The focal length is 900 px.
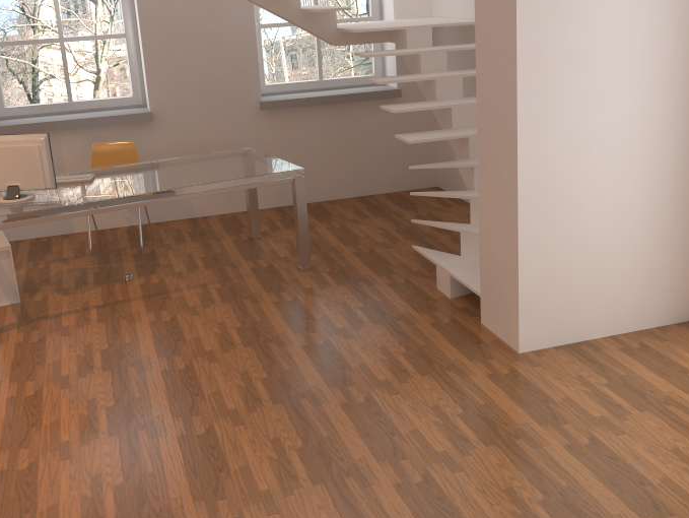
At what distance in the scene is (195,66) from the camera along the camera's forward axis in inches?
311

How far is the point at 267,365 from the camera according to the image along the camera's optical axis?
5.03 metres

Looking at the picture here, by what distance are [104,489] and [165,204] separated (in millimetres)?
4531

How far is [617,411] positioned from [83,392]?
274 centimetres

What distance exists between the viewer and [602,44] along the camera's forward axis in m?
4.58

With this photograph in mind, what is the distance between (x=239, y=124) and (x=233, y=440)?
444 cm

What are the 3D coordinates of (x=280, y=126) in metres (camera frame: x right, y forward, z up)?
(-0.59, 8.26, 1.22)

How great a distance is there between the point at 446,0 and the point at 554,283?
3953 millimetres

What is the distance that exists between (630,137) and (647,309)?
3.36ft

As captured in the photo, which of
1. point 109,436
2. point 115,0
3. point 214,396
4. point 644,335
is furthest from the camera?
point 115,0

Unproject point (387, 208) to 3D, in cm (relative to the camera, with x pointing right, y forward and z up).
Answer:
(39, 816, 46)

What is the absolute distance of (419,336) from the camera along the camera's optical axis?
5271mm

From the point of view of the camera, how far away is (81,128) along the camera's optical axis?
778 cm

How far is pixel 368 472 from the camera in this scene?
3884 millimetres

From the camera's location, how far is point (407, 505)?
363cm

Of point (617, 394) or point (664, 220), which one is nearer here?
point (617, 394)

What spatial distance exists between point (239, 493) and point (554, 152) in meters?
2.34

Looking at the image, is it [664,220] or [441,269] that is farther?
[441,269]

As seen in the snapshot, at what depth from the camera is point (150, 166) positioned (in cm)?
682

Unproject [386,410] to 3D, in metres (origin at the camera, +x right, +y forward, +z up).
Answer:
(0.20, 4.41, -0.74)

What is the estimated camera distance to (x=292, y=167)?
21.2 ft

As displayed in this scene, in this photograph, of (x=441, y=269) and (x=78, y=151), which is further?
(x=78, y=151)

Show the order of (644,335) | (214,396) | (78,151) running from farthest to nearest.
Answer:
(78,151), (644,335), (214,396)
